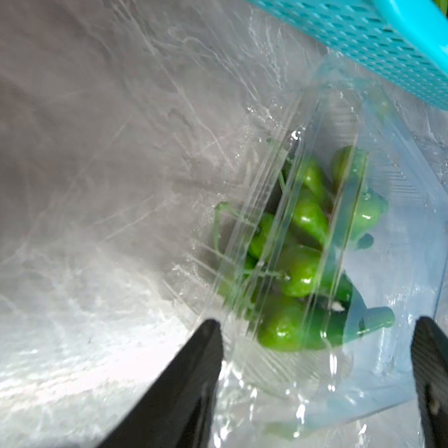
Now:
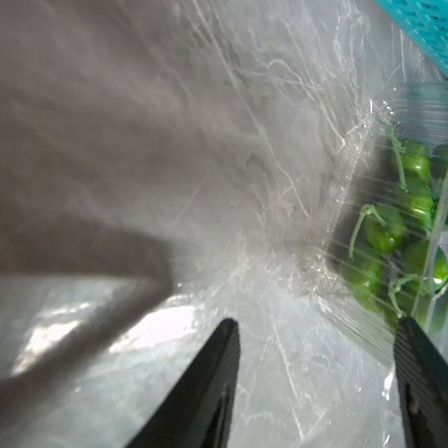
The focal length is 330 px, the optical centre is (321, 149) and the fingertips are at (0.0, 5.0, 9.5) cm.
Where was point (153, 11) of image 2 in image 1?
out of view
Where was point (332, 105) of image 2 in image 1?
[252, 80]
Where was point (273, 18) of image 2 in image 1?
[185, 6]
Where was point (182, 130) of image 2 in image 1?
[107, 80]
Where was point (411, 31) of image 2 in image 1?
[326, 42]
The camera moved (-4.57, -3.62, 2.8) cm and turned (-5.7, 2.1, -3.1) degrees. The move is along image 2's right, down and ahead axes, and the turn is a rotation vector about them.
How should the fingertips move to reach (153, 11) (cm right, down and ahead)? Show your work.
Same point in image 1: out of view, so can't triangulate
Estimated depth ≈ 7.9 cm
Right of the camera ≈ -4.0 cm
Down from the camera ≈ -3.1 cm
Offset = (right, down, depth) − fingertips = (-4.0, -3.1, 7.9) − (0.0, 5.0, 9.5) = (-4.0, -8.1, -1.6) cm
Is that point where the fingertips would close? no
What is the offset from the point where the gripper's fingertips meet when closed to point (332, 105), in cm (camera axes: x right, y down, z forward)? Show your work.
Same point in image 1: (252, 80)
Lens distortion: small
With the camera's turn undone = (252, 80) rotated by (5.7, -2.1, 3.1) degrees = (242, 40)
Parallax in x = 242 − 332 = -90 px
Pixels from centre = 242 − 321 = -79 px
Depth = (focal length × move right − pixels from centre × move ahead) ÷ parallax = (330 × (-4.57) − (-79) × 2.8) ÷ (-90) = (-1508.1 − (-221.2)) ÷ (-90) = -1286.9 ÷ (-90) = 14.3 cm
Right of the camera = (x − centre x) × depth ÷ focal length = (332 − 321) × 14.3 ÷ 330 = 0.5 cm
Down from the camera = (y − centre y) × depth ÷ focal length = (105 − 149) × 14.3 ÷ 330 = -1.9 cm
Offset = (right, down, depth) − fingertips = (0.5, -1.9, 14.3) − (0.0, 5.0, 9.5) = (0.5, -6.9, 4.8) cm
Is that point where the fingertips would close? no
